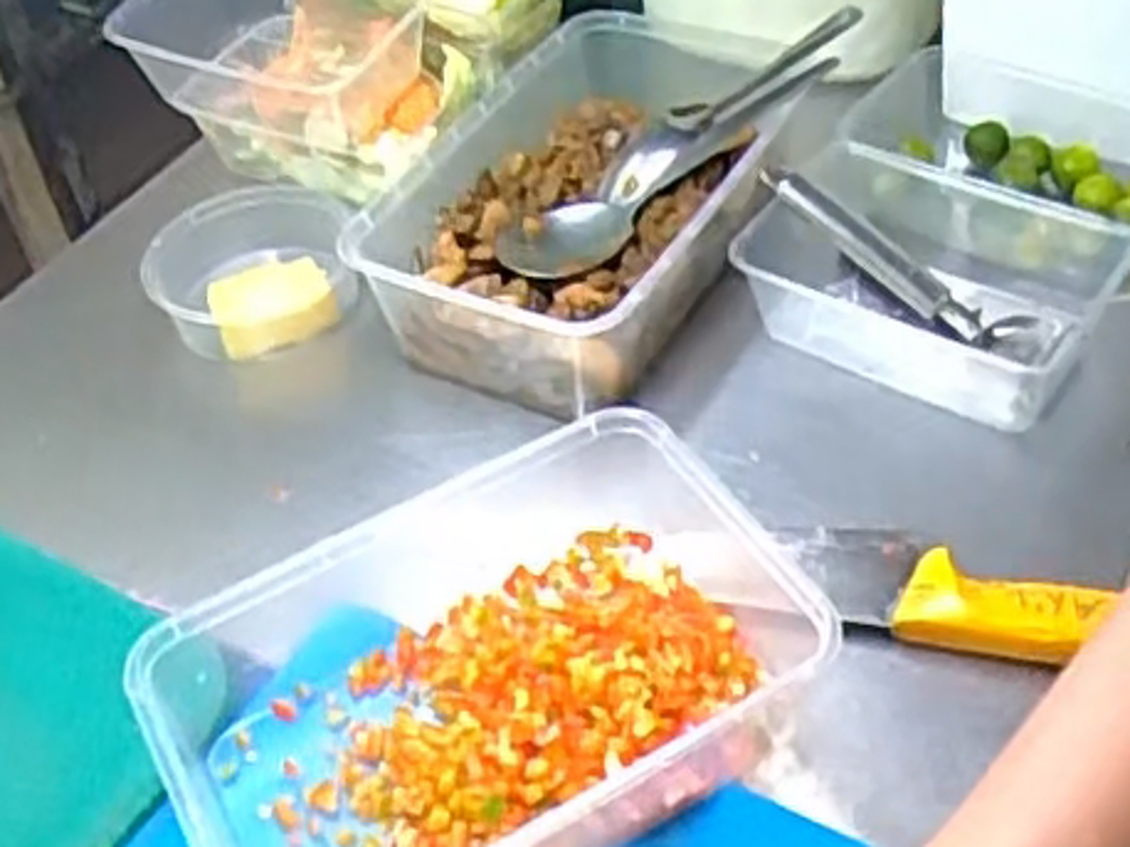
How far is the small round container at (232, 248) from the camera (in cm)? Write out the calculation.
Edge pixels: (139, 277), (358, 279)
Physical size ≈ 12.1 cm
Size in the image = √((358 - 139)² + (279 - 277)²) = 219 px
Focal length ≈ 1440 px
Depth = focal length · physical size / size in the image = 1440 · 12.1 / 219 = 79.6 cm
